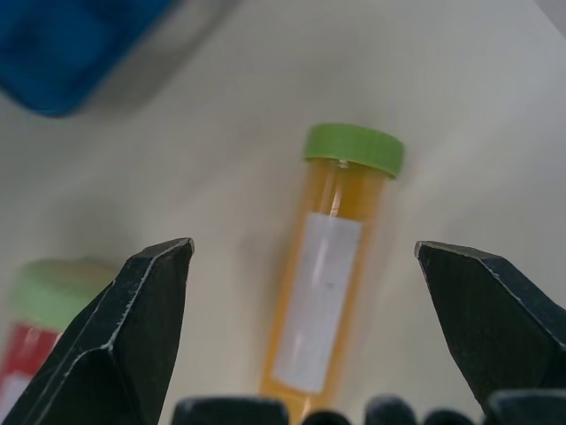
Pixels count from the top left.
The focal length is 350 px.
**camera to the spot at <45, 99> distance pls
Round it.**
13 centimeters

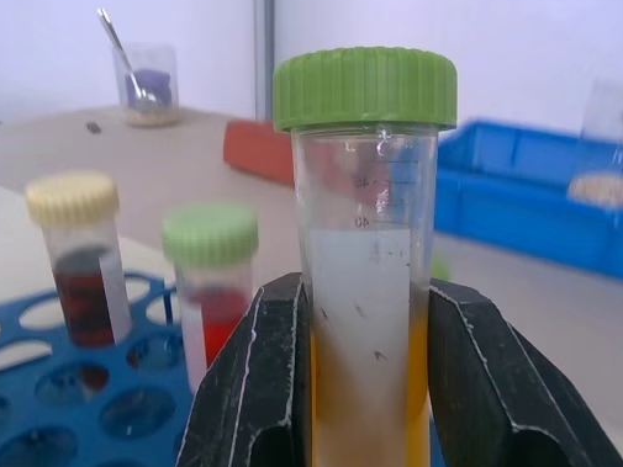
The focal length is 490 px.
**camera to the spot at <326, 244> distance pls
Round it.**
8 centimeters

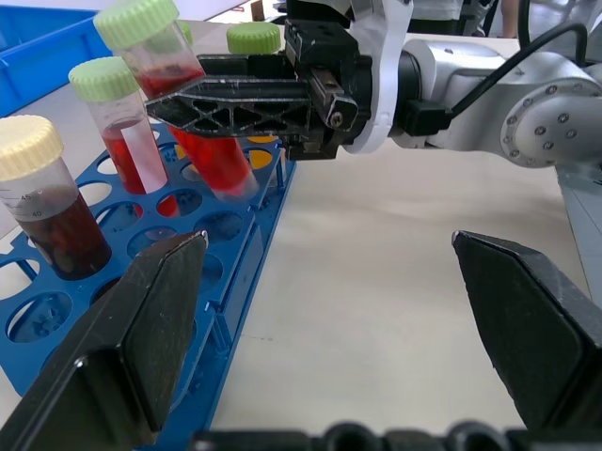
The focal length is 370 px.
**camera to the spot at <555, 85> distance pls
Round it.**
19 centimeters

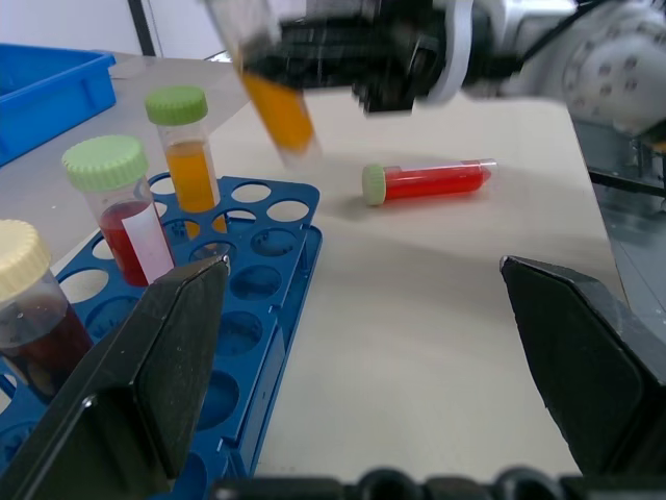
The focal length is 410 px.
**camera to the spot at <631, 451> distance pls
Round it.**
6 centimeters

